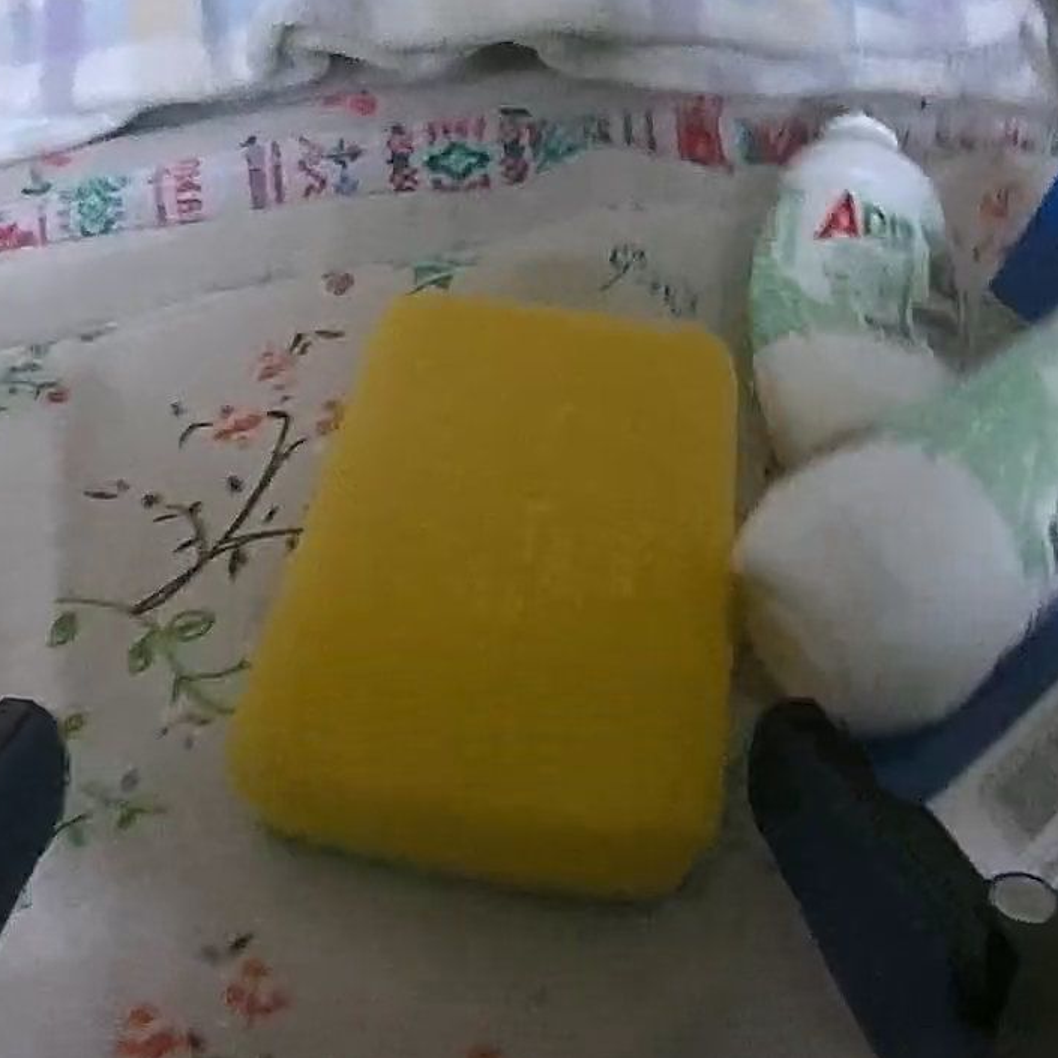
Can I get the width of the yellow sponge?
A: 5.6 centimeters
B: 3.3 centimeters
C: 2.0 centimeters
A
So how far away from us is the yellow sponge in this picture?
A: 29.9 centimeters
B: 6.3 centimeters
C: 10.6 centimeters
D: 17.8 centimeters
C
